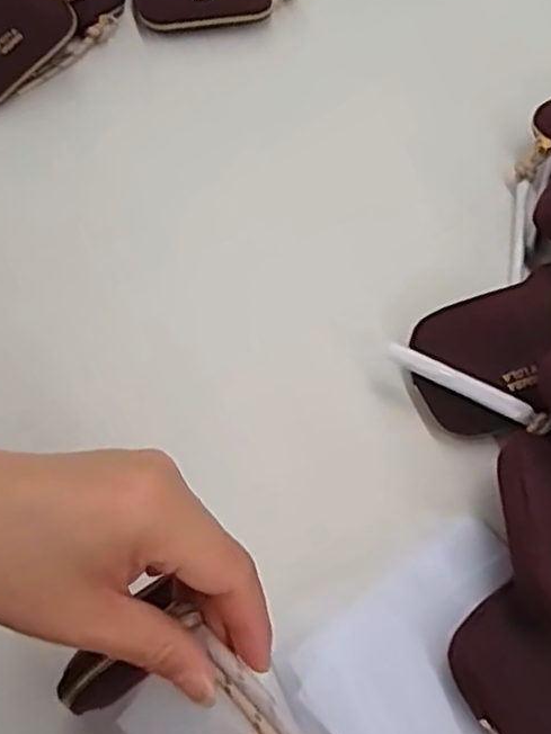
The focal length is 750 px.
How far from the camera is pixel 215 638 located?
0.920ft

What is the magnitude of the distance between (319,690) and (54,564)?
0.700 feet

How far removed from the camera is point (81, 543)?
0.241 metres

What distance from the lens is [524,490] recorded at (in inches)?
17.17

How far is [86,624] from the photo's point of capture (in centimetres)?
25.5

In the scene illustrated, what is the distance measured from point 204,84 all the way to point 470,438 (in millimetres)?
386

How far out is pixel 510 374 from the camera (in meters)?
0.473

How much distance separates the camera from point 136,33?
0.637 metres

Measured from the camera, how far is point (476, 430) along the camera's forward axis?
19.02 inches

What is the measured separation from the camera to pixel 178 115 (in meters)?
0.646

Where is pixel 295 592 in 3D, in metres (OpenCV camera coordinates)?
(0.010, 0.126, 0.427)

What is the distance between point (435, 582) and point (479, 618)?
0.033 metres

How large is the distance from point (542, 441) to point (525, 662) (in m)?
0.121

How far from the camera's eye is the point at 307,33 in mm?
655

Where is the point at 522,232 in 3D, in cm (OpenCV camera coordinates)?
(18.2, -10.1, 55.9)

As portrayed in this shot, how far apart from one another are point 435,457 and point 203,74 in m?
0.396

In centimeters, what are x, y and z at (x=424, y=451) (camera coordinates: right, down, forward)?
(9.2, 5.2, 47.8)
